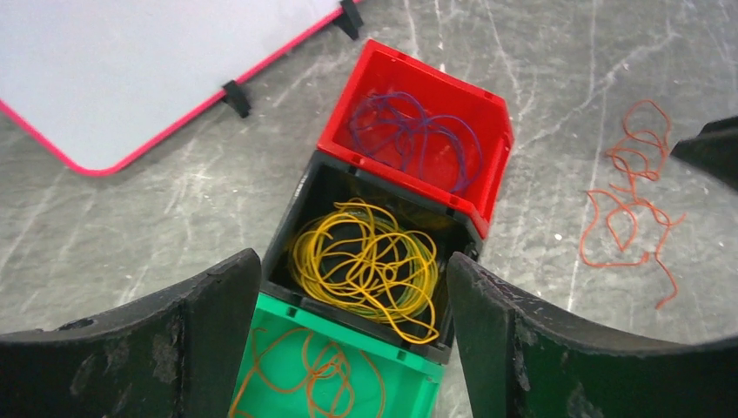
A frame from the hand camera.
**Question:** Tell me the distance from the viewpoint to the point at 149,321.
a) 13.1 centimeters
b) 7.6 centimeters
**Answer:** b) 7.6 centimeters

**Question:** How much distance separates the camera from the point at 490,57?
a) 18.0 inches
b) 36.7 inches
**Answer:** a) 18.0 inches

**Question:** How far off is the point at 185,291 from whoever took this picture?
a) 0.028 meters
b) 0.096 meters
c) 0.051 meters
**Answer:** b) 0.096 meters

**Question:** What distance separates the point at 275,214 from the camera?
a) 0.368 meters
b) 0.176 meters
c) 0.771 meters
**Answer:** a) 0.368 meters

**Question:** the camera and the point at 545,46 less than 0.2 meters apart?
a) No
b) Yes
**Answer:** a) No

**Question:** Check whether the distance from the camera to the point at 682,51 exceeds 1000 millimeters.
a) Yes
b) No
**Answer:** b) No

